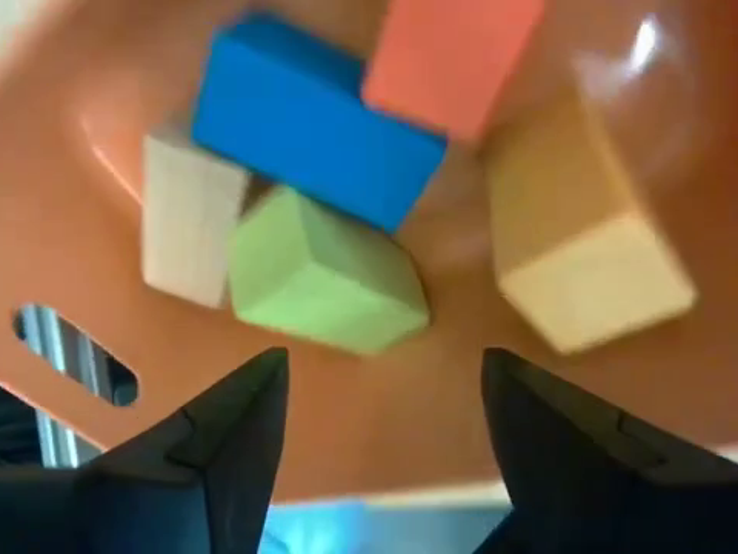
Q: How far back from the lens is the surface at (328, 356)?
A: Approximately 7.0 in
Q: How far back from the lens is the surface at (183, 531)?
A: Approximately 2.1 in
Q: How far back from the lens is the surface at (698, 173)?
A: Approximately 5.7 in
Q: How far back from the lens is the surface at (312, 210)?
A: Approximately 5.5 in
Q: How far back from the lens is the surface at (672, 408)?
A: Approximately 4.5 in
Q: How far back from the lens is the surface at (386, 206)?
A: Approximately 5.4 in
